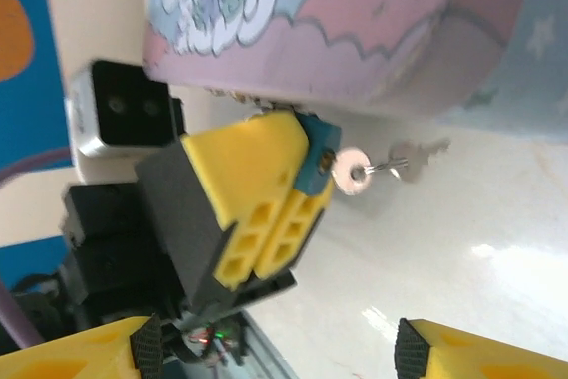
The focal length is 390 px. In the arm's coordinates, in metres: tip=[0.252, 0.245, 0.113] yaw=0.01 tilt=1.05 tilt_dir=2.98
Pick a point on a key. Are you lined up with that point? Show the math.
Key: at (356, 172)
Where the gripper would land if lowered vertically: (524, 243)
Gap right in the image ~ -0.026 m
Gap up in the image ~ 0.029 m
Image right, in the arm's axes = (cos(yaw), sin(yaw)) = (cos(0.01), sin(0.01)) = (1.000, 0.010)
Image up, in the arm's axes = (-sin(yaw), cos(yaw)) = (-0.010, 1.000)
Move = gap right * image right + gap up * image up = -0.026 * (1.000, 0.010) + 0.029 * (-0.010, 1.000) = (-0.026, 0.029) m
Goal = tip + move = (0.252, 0.245) + (-0.026, 0.029) = (0.226, 0.274) m
Length of the move = sqrt((-0.026)**2 + 0.029**2) = 0.039 m
Lined up (within 0.02 m)? 0.039 >= 0.02, so no
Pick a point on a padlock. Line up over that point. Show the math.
Padlock: at (318, 147)
Where the gripper would land if lowered vertically: (524, 243)
Gap right in the image ~ -0.034 m
Gap up in the image ~ 0.037 m
Image right, in the arm's axes = (cos(yaw), sin(yaw)) = (cos(0.01), sin(0.01)) = (1.000, 0.010)
Image up, in the arm's axes = (-sin(yaw), cos(yaw)) = (-0.010, 1.000)
Move = gap right * image right + gap up * image up = -0.034 * (1.000, 0.010) + 0.037 * (-0.010, 1.000) = (-0.034, 0.037) m
Goal = tip + move = (0.252, 0.245) + (-0.034, 0.037) = (0.218, 0.282) m
Length of the move = sqrt((-0.034)**2 + 0.037**2) = 0.050 m
Already lined up (within 0.02 m)? 0.050 >= 0.02, so no
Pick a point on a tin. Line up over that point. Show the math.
Tin: at (356, 17)
Where the gripper would land if lowered vertically: (524, 243)
Gap right in the image ~ 0.010 m (as if seen from straight overhead; perspective puts the point's pixel left of the landing spot)
Gap up in the image ~ 0.070 m
Image right, in the arm's axes = (cos(yaw), sin(yaw)) = (cos(0.01), sin(0.01)) = (1.000, 0.010)
Image up, in the arm's axes = (-sin(yaw), cos(yaw)) = (-0.010, 1.000)
Move = gap right * image right + gap up * image up = 0.010 * (1.000, 0.010) + 0.070 * (-0.010, 1.000) = (0.009, 0.070) m
Goal = tip + move = (0.252, 0.245) + (0.009, 0.070) = (0.261, 0.315) m
Length of the move = sqrt(0.009**2 + 0.070**2) = 0.071 m
Already lined up (within 0.02 m)? 0.071 >= 0.02, so no
